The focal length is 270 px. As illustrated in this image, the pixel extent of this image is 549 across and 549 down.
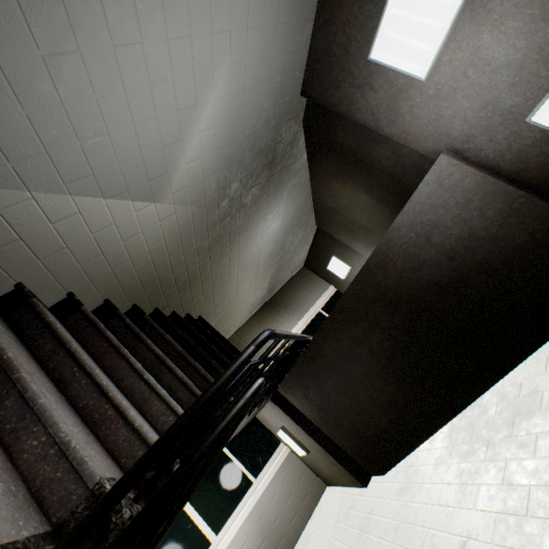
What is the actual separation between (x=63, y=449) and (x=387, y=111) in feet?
10.1

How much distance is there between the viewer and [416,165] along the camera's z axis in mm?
2658

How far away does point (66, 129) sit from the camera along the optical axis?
56.3 inches

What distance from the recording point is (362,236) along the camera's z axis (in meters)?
4.82

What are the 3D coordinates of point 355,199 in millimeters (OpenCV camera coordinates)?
(1143, -1058, 3869)

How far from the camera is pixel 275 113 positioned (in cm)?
269

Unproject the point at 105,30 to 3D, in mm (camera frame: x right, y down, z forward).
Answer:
(-814, -1173, 1319)

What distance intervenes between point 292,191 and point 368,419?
3.10m

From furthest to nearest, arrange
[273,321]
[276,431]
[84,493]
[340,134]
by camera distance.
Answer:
[273,321], [276,431], [340,134], [84,493]

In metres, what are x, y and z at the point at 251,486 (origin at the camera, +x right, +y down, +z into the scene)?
(-0.37, 3.48, 4.50)

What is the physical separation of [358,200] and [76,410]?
12.2 feet

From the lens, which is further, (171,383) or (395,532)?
(395,532)

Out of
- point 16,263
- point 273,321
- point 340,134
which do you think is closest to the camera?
point 16,263

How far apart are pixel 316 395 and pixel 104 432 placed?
248cm

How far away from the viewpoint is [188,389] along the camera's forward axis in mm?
2049

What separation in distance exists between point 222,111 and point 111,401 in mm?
2117

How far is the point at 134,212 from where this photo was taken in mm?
2062

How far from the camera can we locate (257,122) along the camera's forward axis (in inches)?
101

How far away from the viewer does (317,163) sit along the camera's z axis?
3.71 metres

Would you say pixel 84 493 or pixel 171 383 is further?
pixel 171 383

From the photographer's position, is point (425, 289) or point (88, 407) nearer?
point (88, 407)

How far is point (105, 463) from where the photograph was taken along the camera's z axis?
3.69 ft

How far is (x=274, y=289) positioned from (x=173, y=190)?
173 inches
